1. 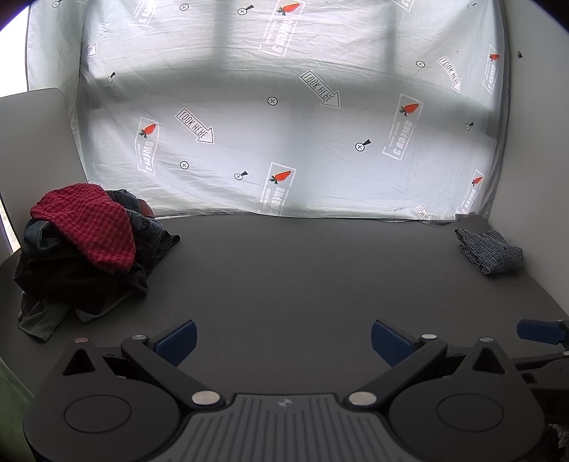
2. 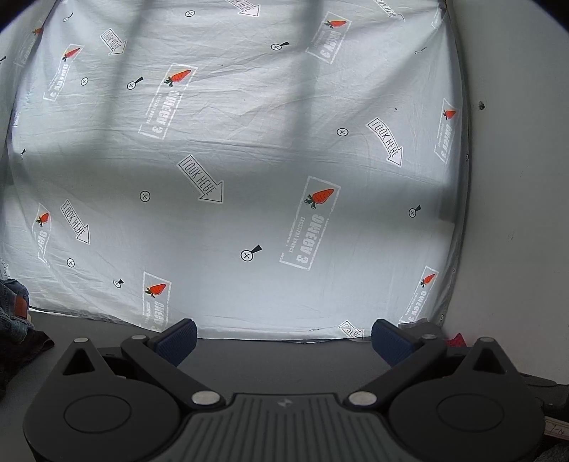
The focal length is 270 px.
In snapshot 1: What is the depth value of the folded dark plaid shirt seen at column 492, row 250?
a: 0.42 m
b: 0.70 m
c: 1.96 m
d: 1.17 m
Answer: b
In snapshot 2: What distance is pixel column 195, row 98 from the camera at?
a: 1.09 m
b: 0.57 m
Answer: b
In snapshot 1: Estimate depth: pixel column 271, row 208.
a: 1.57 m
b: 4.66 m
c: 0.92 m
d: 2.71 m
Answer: c
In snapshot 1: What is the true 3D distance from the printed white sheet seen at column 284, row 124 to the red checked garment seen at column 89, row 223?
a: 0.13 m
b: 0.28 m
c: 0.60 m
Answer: c
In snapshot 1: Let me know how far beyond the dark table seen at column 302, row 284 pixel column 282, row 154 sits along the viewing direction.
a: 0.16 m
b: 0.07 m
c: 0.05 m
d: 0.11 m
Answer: a
